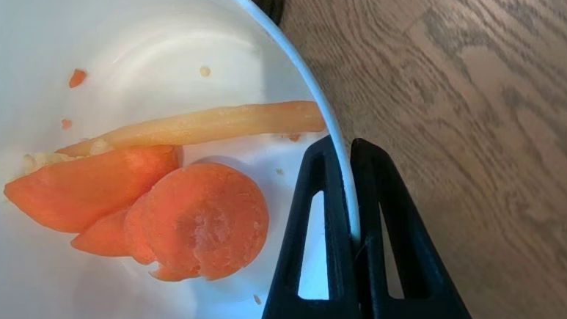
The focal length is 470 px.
1. Give the depth of the spot at pixel (86, 127) relative to the camera. A rough figure will do.
157 mm
2. I'd like the distance from the camera to the spot at pixel (81, 138). A rough figure will do.
158 mm
3. What distance is the spot at pixel (224, 23) from the camera at? A rough figure will do.
135 mm
4. The spot at pixel (456, 198) and the spot at pixel (240, 30): which of them is farther from the lens?
the spot at pixel (456, 198)
5. what's the real distance the spot at pixel (246, 147) to the spot at pixel (240, 30)
A rough figure will do.
34 mm
6. Judging from the image, how far is the spot at pixel (81, 138) from the spot at pixel (86, 127)? A rough figure will do.
4 mm
7. Distance from the spot at pixel (224, 23) to the spot at pixel (456, 198)? A rough figure will do.
499 mm
